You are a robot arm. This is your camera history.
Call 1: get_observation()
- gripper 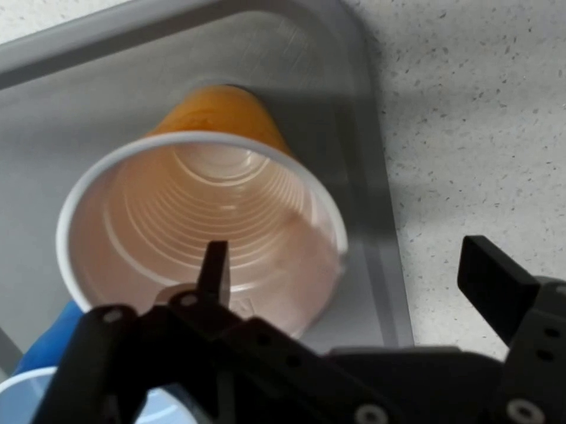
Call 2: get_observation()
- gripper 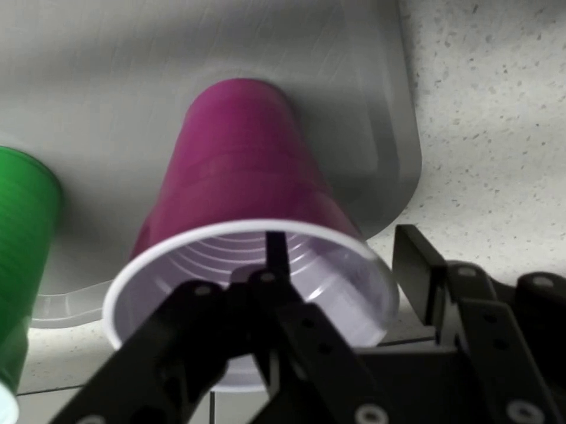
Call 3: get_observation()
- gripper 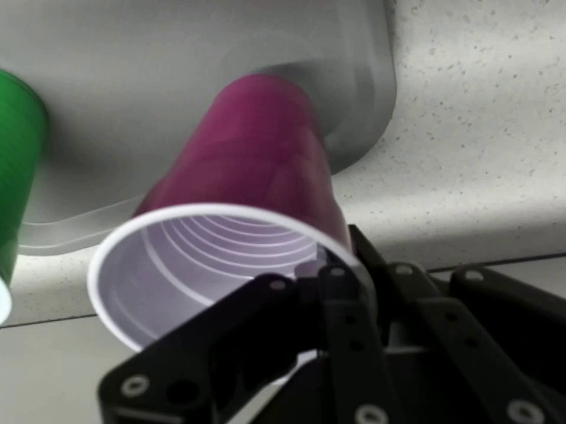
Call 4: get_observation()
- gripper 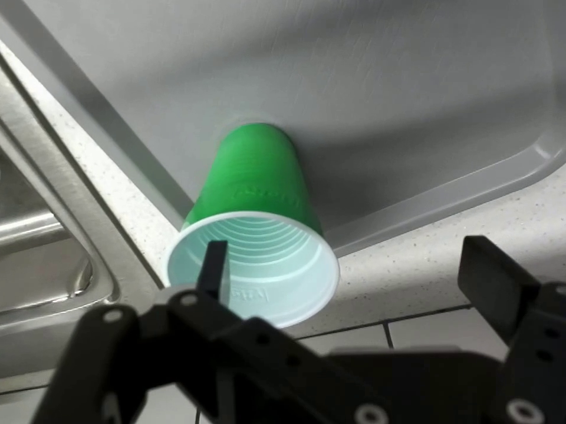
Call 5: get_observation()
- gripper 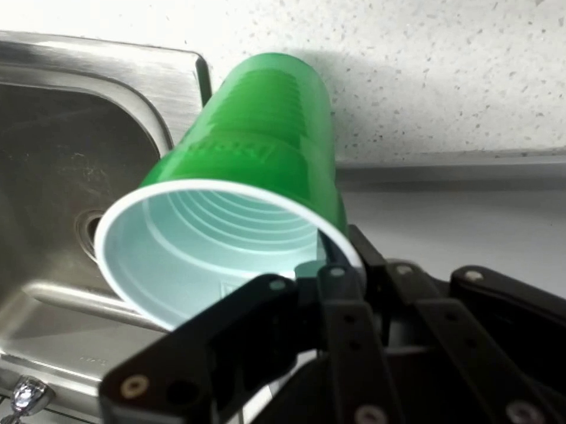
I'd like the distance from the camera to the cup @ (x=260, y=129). 152 mm.
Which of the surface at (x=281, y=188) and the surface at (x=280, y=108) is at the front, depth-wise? The surface at (x=281, y=188).
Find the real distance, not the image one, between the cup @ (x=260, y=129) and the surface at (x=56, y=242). 570 mm.
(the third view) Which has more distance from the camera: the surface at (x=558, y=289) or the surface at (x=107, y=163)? The surface at (x=558, y=289).
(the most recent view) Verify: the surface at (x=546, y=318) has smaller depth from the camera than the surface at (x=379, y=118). Yes.
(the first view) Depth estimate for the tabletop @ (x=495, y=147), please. 262 mm.
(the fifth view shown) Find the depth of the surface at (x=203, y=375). 88 mm.
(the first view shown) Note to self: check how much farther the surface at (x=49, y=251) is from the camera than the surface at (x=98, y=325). 173 mm.
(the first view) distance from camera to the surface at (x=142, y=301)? 164 mm.
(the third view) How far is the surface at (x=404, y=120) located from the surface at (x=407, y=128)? 7 mm.
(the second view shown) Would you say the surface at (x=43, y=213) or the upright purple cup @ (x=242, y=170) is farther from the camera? The surface at (x=43, y=213).
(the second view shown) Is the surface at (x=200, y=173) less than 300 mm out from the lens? Yes.
